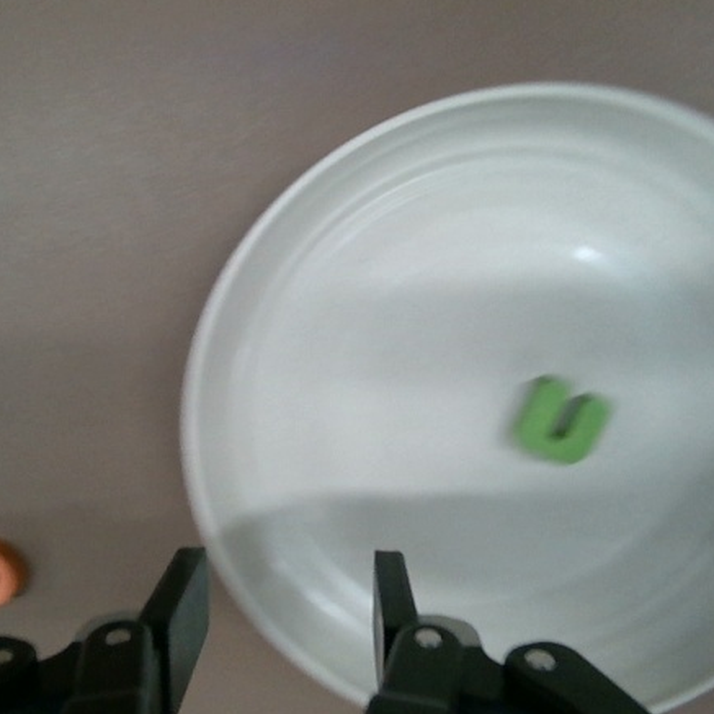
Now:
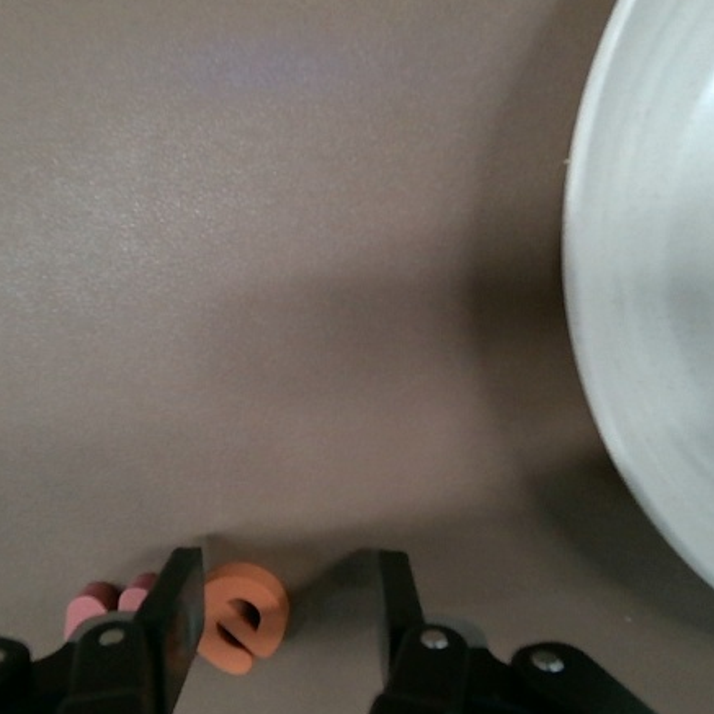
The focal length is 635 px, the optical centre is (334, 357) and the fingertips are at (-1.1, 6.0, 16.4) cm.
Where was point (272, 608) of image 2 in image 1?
[10, 573]
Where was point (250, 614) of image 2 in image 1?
out of view
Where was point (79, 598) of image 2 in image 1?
out of view
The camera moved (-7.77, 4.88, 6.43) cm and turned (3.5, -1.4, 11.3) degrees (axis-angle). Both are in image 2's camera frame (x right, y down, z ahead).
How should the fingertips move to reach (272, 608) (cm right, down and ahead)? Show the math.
Same point in image 1: (10, 573)
Lens distortion: small
With the camera's turn undone = (10, 573) rotated by (-3.5, 1.4, -11.3) degrees = (74, 674)
Disparity in x = 74 - 272 = -198 px
Pixels from centre = 74 - 334 = -260 px
Depth = (focal length * move right - pixels from centre * move ahead) / disparity = (635 * (-7.77) - (-260) * 6.43) / (-198) = (-4933.95 - (-1671.8)) / (-198) = -3262.15 / (-198) = 16.5 cm
Right of the camera = (x - centre x) * depth / focal length = (272 - 334) * 16.5 / 635 = -1.6 cm
Down from the camera = (y - centre y) * depth / focal length = (608 - 357) * 16.5 / 635 = 6.5 cm
Offset = (right, down, depth) - fingertips = (-1.6, 6.5, 16.5) - (-1.1, 6.0, 16.4) = (-0.5, 0.5, 0.1) cm
Between the fingers? yes
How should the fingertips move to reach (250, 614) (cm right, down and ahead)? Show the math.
Same point in image 1: out of view, so can't triangulate
Estimated depth ~ 16.0 cm
Right of the camera = (x - centre x) * depth / focal length = (250 - 334) * 16.0 / 635 = -2.1 cm
Down from the camera = (y - centre y) * depth / focal length = (614 - 357) * 16.0 / 635 = 6.5 cm
Offset = (right, down, depth) - fingertips = (-2.1, 6.5, 16.0) - (-1.1, 6.0, 16.4) = (-1.0, 0.5, -0.4) cm
Between the fingers? yes
